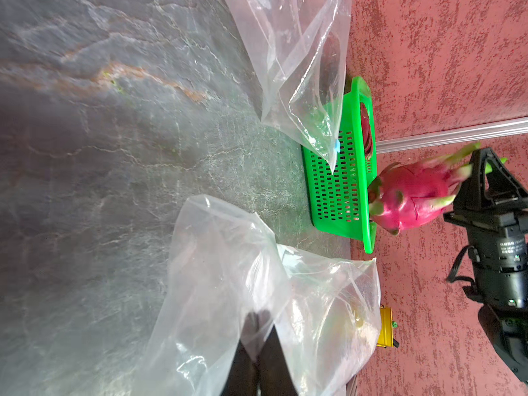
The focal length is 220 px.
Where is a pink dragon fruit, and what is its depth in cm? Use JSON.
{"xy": [411, 191], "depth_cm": 34.3}
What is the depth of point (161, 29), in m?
0.149
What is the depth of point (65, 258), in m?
0.099
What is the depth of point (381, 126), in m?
0.716
